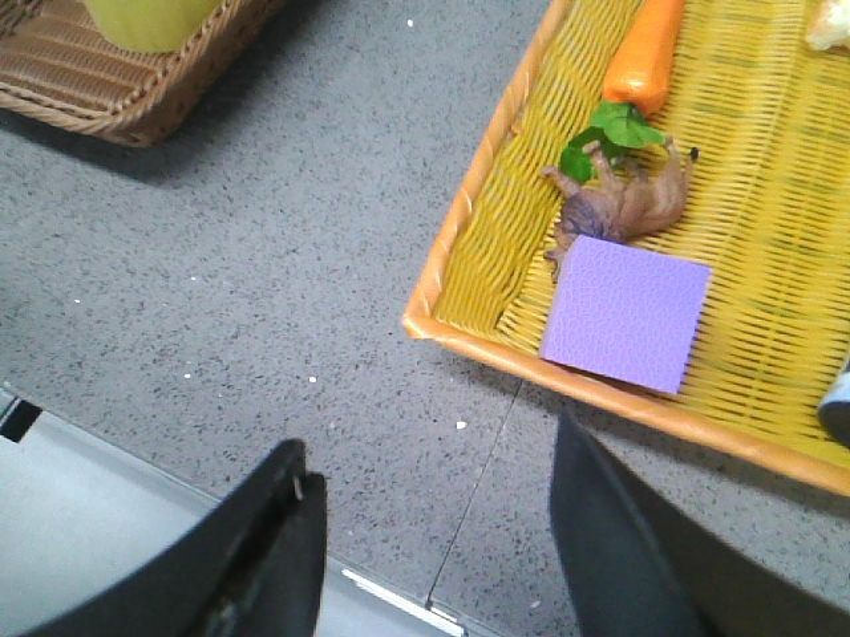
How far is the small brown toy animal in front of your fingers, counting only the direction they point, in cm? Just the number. 26.4
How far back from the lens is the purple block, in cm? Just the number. 29.6
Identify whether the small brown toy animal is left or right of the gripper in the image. right
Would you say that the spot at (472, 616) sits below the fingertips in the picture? yes
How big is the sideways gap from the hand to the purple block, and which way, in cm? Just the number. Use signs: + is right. 8.8
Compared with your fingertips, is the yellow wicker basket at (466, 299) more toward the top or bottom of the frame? top
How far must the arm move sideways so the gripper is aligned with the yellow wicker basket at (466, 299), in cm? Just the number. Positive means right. 1.9
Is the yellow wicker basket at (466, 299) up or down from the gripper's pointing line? down
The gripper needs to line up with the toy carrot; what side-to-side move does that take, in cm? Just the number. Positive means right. 13.5
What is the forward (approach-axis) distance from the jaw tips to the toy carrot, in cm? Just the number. 34.6
